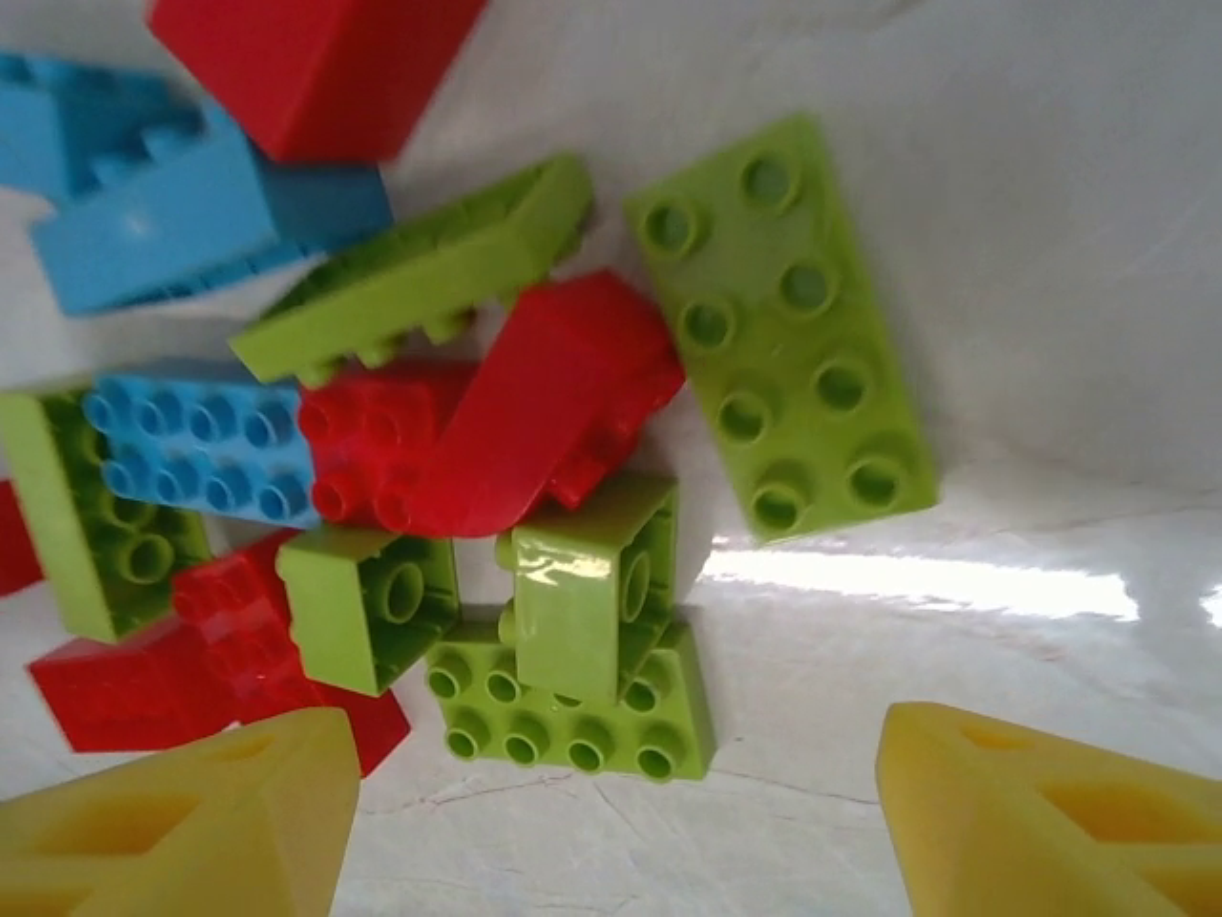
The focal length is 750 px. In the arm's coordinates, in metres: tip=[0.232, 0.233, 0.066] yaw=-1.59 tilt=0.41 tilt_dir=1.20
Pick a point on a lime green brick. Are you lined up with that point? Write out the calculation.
Lime green brick: at (575, 652)
Spot straight below the gripper: (728, 551)
Gap right in the picture ≈ -0.019 m
Gap up in the picture ≈ -0.008 m
Picture right, in the arm's axes = (cos(yaw), sin(yaw)) = (cos(-1.59), sin(-1.59)) = (-0.019, -1.000)
Picture up, in the arm's axes = (-sin(yaw), cos(yaw)) = (1.000, -0.019)
Move = gap right * picture right + gap up * picture up = -0.019 * (-0.019, -1.000) + (-0.008) * (1.000, -0.019) = (-0.008, 0.019) m
New position = tip + move = (0.232, 0.233) + (-0.008, 0.019) = (0.224, 0.252) m
Length of the move = sqrt((-0.008)^2 + 0.019^2) = 0.021 m
Lined up (within 0.02 m)? 0.021 >= 0.02, so no
